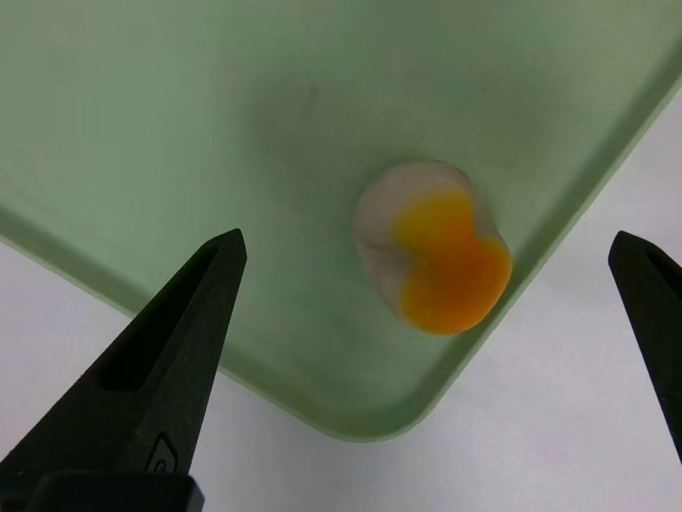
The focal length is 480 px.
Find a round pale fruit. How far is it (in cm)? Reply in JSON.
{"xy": [428, 240], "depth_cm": 14.7}
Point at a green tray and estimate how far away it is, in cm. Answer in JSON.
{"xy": [134, 126], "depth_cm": 18.7}
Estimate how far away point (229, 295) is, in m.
0.109
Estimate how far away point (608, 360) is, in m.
0.208
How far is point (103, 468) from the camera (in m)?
0.060
